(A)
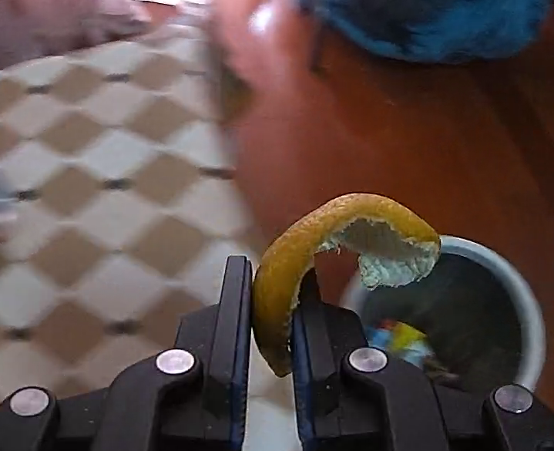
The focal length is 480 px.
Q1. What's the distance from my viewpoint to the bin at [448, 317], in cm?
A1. 68 cm.

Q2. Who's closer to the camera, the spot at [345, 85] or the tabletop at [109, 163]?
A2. The tabletop at [109, 163].

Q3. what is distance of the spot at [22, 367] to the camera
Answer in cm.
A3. 30 cm.

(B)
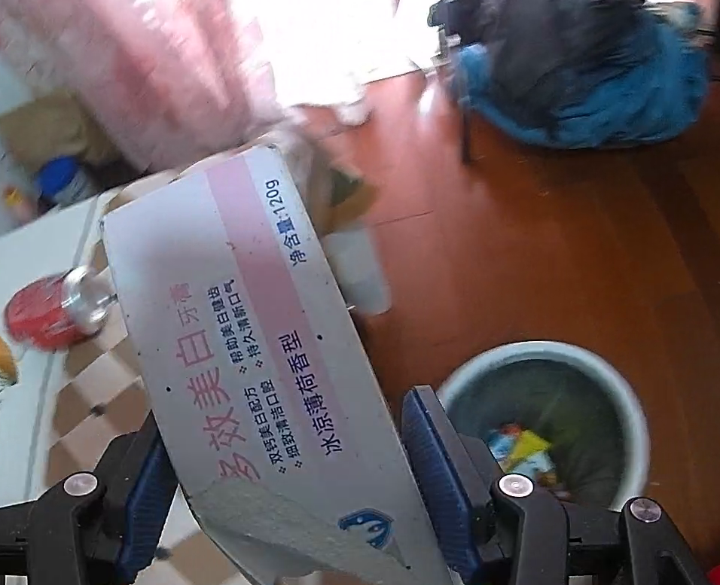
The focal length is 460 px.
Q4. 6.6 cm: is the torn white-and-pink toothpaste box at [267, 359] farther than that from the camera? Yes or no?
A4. Yes.

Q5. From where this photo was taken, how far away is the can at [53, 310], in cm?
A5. 36 cm.

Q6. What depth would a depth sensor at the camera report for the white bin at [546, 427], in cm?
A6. 63 cm.

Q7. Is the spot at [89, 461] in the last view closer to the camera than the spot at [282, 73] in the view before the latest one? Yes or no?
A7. Yes.

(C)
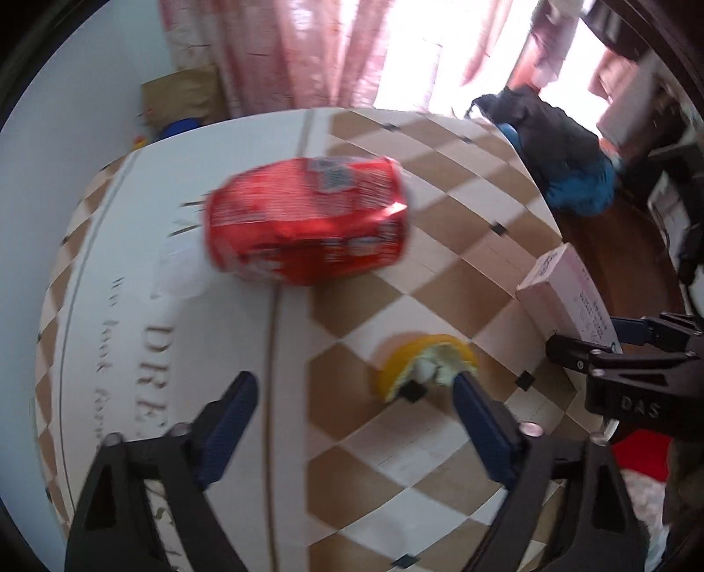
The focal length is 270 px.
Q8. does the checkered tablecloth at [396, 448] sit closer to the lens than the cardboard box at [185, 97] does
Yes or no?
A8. Yes.

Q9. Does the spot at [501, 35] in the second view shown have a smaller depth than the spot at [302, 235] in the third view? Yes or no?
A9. No.

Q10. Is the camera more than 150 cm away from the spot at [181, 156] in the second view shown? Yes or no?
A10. No.

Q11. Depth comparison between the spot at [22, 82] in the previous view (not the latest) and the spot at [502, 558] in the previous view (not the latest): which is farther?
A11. The spot at [22, 82] in the previous view (not the latest).

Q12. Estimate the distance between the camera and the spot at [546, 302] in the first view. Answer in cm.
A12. 81 cm.

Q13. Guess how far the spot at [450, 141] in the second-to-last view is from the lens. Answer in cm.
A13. 103 cm.

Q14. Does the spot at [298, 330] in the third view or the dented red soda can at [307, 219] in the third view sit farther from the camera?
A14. The spot at [298, 330] in the third view.

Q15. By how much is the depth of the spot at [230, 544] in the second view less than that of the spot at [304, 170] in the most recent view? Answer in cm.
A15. 4 cm.

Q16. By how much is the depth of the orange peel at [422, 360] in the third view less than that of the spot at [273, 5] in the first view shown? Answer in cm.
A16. 98 cm.

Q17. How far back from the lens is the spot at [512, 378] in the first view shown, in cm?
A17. 51 cm.

